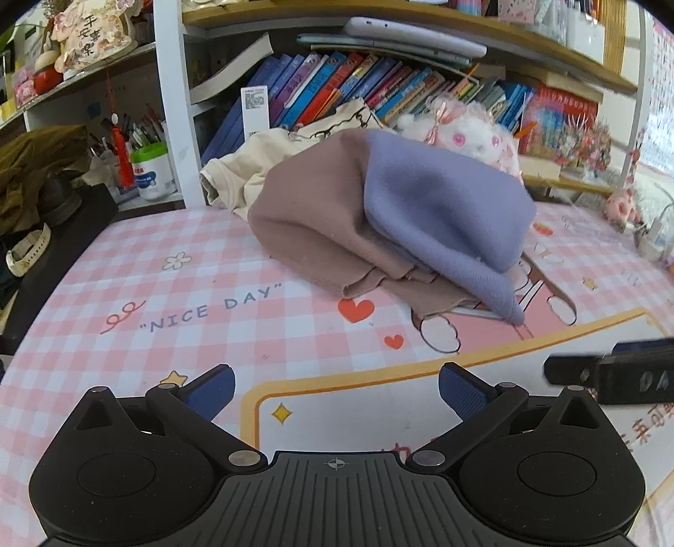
does the pink checked desk mat seen at (x=168, y=294) sit further than 6.4 inches away from the lens
Write 1 for yes and 0 for no. -> 1
From this vantage point, how far off is the purple garment seen at (x=442, y=206)? [inches] -> 11.1 inches or so.
Which sits in front relative to the camera, the pen pot seen at (x=152, y=168) or the spot at pixel (x=85, y=428)? -> Pretty sure it's the spot at pixel (x=85, y=428).
does the spot at pixel (x=443, y=229) sit further than 20 inches away from the lens
Write 1 for yes and 0 for no. -> 0
